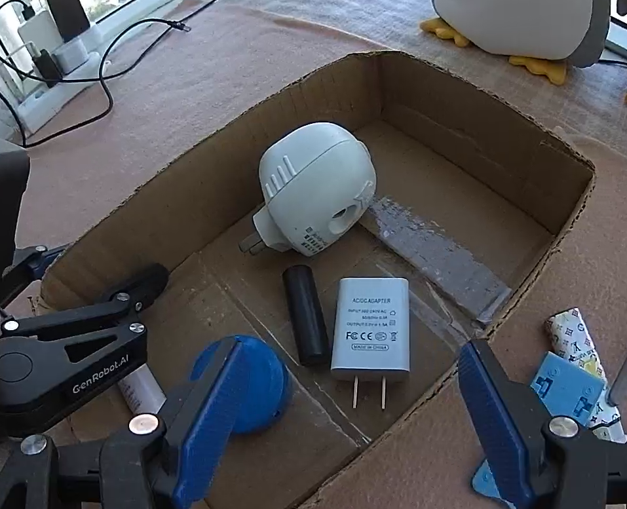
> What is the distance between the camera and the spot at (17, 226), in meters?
0.300 meters.
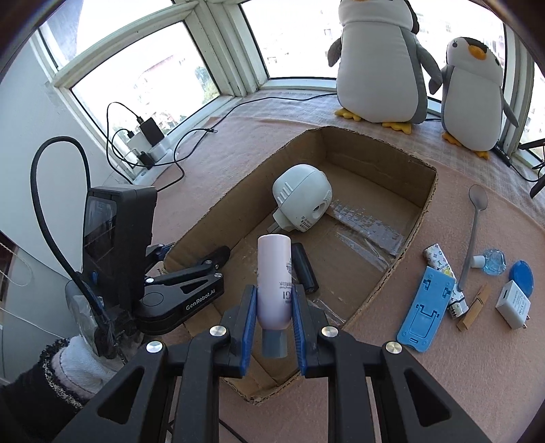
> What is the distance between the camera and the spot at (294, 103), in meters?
0.428 meters.
